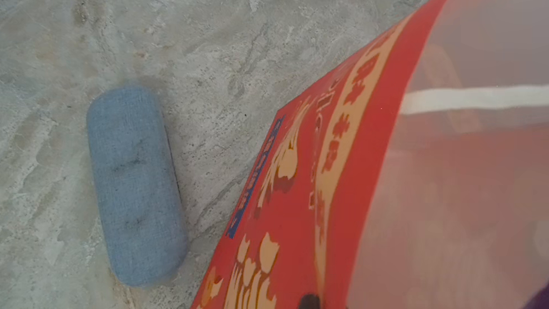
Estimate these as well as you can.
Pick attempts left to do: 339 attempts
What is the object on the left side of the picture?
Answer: a blue-grey case with rounded ends
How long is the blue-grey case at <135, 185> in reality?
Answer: approximately 15.9 cm
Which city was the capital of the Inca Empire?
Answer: Cusco was the capital of the Inca Empire.
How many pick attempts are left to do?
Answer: 339 attempts
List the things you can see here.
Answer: blue-grey case, red printed packaging, grey floor
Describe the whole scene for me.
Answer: A blue-grey case with rounded ends lies on a rough, grey, concrete-like surface. Red packaging with gold patterns and some blue lettering reaches in close to the camera, and a pale, partly see-through area fills the right side.
